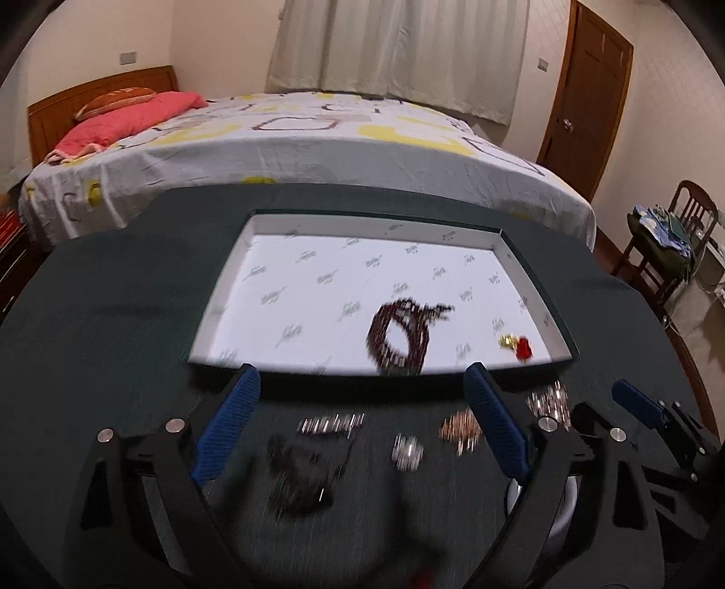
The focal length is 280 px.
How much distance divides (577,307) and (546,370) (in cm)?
16.8

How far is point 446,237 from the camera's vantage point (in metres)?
0.348

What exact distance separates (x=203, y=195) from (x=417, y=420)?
1.652ft

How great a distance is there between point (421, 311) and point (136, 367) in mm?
267

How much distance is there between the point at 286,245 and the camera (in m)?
0.315

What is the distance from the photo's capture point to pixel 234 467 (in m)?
0.142

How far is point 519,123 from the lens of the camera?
1.554 metres

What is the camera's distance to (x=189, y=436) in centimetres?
6.3

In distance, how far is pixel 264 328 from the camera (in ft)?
0.748

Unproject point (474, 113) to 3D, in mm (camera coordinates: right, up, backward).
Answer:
(749, 1204, -1486)

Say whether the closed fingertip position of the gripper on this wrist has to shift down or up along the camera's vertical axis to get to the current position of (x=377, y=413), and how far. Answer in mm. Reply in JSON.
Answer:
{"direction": "down", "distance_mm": 52}

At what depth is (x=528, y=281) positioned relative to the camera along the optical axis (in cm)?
28.5

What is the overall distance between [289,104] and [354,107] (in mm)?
279

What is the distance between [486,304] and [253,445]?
0.844 ft

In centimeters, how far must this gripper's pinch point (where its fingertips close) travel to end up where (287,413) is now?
8.7

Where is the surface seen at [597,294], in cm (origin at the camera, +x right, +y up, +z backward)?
(37.4, -0.4, -33.0)

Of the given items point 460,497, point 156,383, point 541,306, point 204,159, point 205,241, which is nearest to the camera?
point 460,497

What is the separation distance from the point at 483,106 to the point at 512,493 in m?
2.043

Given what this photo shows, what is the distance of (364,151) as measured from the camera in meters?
0.492

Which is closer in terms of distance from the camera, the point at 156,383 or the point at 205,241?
the point at 156,383

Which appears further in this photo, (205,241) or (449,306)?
(205,241)

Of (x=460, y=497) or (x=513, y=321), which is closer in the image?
(x=460, y=497)

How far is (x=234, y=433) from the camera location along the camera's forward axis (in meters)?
0.082

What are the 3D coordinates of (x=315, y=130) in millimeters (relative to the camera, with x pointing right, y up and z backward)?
(-105, 353, -532)

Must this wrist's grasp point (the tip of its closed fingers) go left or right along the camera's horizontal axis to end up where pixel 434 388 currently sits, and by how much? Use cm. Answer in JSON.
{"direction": "right", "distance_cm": 5.4}

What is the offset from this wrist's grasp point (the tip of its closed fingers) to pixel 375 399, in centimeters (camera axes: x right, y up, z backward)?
(0.9, -4.4, -6.4)

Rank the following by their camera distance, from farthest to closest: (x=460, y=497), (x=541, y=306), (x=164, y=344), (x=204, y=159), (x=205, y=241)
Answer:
(x=204, y=159) → (x=205, y=241) → (x=541, y=306) → (x=164, y=344) → (x=460, y=497)
